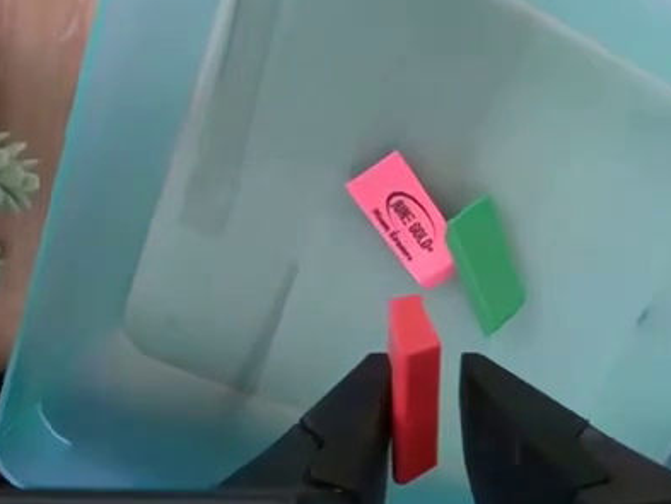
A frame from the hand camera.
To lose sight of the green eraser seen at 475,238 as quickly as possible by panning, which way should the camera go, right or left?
left

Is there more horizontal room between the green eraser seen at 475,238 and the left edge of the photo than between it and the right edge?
yes

